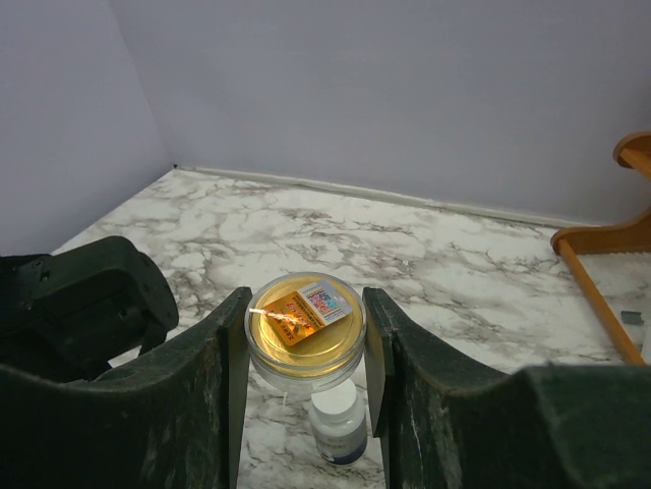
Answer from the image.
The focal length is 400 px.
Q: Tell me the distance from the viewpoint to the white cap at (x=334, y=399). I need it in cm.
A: Roughly 33 centimetres.
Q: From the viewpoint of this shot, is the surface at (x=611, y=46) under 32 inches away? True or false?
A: True.
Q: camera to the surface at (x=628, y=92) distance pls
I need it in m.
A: Roughly 0.50 metres.
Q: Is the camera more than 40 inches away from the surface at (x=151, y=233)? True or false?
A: False.
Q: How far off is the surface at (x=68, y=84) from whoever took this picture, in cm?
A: Roughly 71 centimetres.
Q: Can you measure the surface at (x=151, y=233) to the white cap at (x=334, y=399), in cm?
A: Roughly 52 centimetres.
